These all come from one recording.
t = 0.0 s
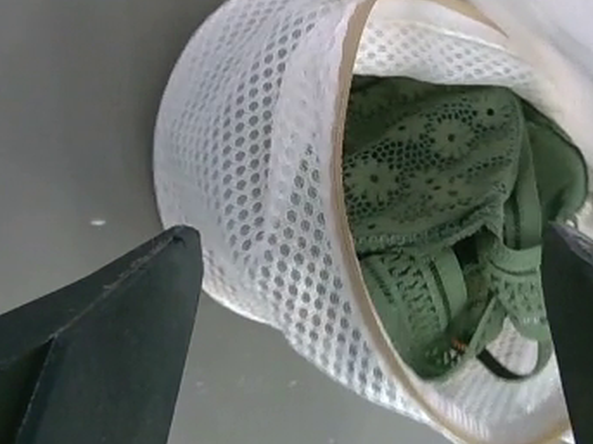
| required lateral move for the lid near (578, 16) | Right |
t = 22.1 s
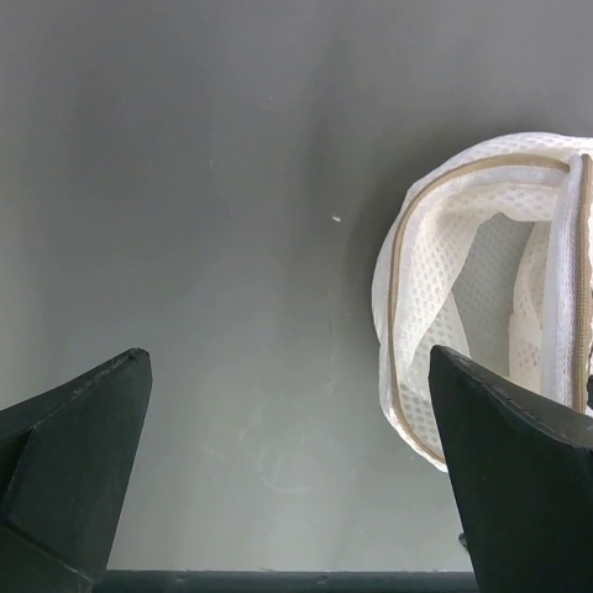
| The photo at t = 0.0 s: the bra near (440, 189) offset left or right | Right: 2.3 centimeters |
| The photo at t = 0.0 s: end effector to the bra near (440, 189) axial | 4.8 centimeters |
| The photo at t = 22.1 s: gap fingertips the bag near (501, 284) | 18.3 centimeters |
